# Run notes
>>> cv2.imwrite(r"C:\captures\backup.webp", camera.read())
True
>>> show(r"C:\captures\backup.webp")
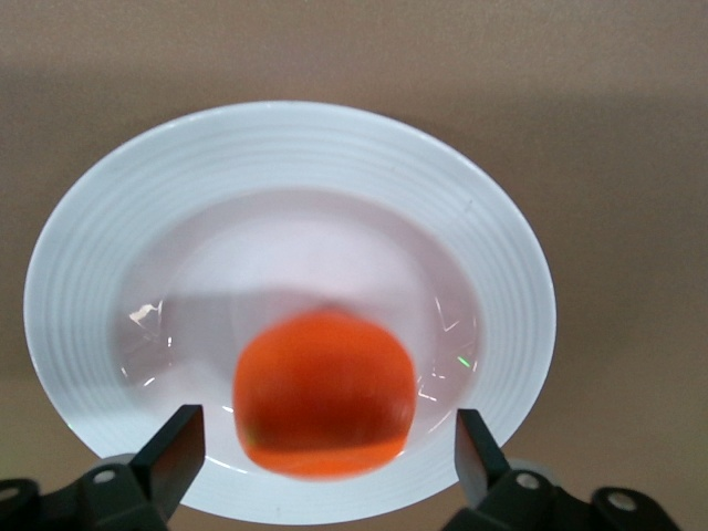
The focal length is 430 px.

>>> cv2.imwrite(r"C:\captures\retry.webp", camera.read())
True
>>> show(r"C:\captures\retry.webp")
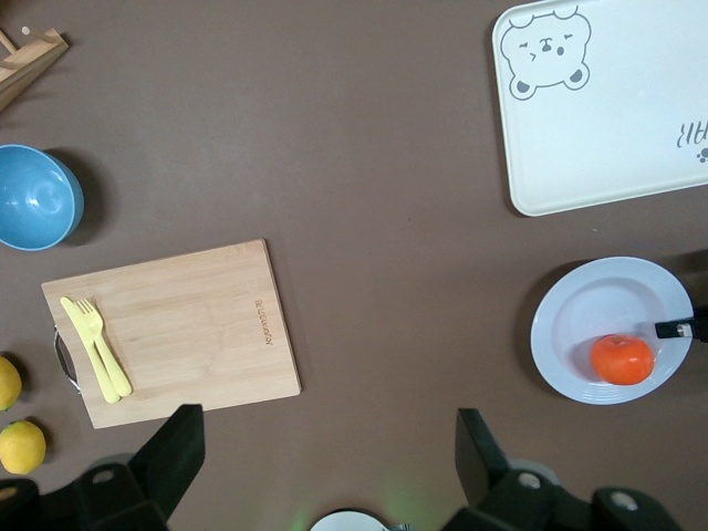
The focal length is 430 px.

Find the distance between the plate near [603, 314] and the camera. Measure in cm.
61.9 centimetres
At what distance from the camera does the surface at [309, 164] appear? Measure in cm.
58.4 centimetres
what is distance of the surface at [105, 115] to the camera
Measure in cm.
57.2 centimetres
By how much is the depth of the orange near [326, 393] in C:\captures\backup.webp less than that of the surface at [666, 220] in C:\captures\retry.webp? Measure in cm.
42.9 centimetres
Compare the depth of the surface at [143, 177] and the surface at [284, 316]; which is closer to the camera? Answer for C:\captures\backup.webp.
The surface at [143, 177]
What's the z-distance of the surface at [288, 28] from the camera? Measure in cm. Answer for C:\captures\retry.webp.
54.7 centimetres
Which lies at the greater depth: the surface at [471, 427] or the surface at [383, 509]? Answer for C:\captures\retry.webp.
The surface at [383, 509]
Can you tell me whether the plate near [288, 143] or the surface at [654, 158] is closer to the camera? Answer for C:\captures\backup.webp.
The plate near [288, 143]
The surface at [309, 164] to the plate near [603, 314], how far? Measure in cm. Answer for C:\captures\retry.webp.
47.3 centimetres
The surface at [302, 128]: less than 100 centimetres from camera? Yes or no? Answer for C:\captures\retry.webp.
Yes
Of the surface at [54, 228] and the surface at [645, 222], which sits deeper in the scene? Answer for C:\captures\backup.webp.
The surface at [645, 222]
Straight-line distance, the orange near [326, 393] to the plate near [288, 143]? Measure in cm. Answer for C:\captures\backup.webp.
9.4 centimetres
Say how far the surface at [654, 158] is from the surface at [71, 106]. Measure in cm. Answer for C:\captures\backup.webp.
23.3 centimetres
